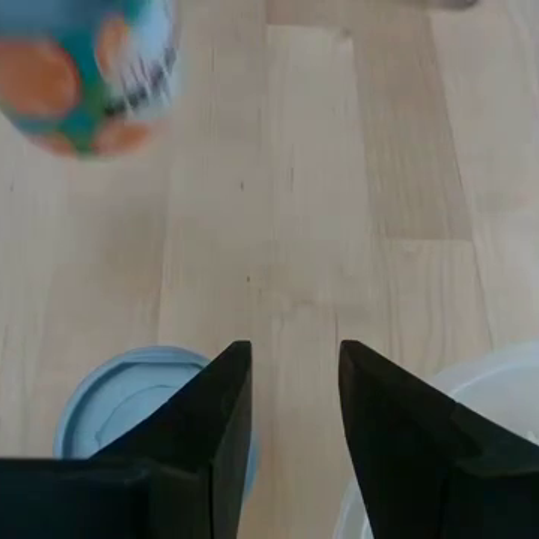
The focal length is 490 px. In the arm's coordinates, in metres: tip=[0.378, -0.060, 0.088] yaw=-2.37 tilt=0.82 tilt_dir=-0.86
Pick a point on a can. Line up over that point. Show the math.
Can: at (69, 59)
Going straight down, the gripper lands at: (258, 426)
Error right in the picture ≈ -0.057 m
Error up in the picture ≈ 0.071 m
Picture right, in the arm's axes = (cos(yaw), sin(yaw)) = (cos(-2.37), sin(-2.37)) = (-0.717, -0.697)
Picture up, in the arm's axes = (-sin(yaw), cos(yaw)) = (0.697, -0.717)
Move = error right × picture right + error up × picture up = -0.057 × (-0.717, -0.697) + 0.071 × (0.697, -0.717) = (0.090, -0.011) m
Goal = tip + move = (0.378, -0.060) + (0.090, -0.011) = (0.468, -0.071) m
Distance to move = √(0.090² + (-0.011)²) = 0.091 m
Lined up already (within 0.02 m)? 0.091 ≥ 0.02, so no
